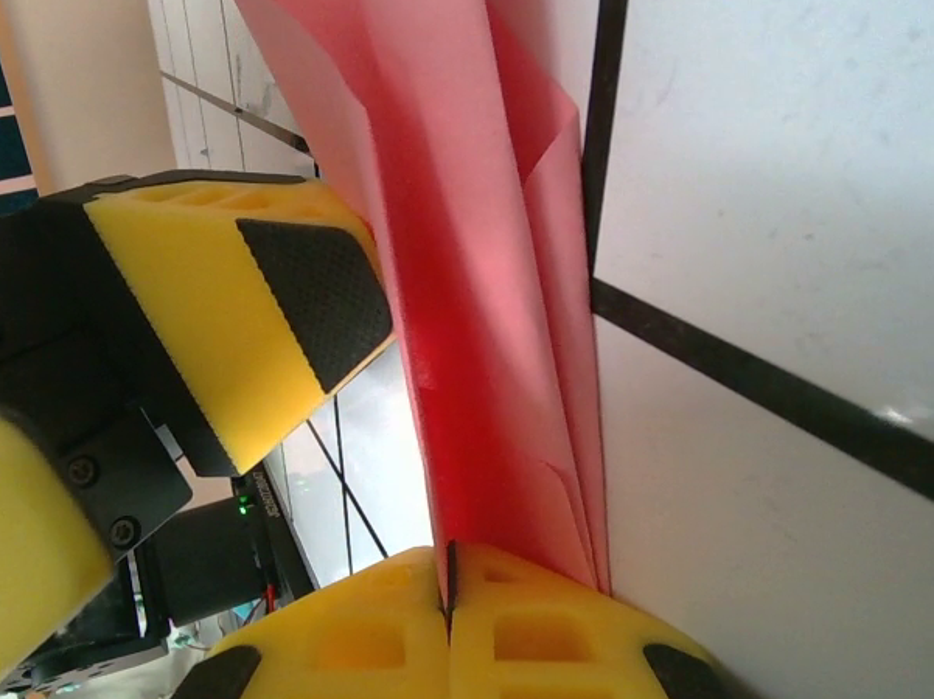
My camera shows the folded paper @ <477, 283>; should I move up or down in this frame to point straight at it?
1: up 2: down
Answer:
1
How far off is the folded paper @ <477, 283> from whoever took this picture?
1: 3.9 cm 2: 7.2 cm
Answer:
2
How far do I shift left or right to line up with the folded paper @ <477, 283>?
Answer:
Right: 0.3 cm
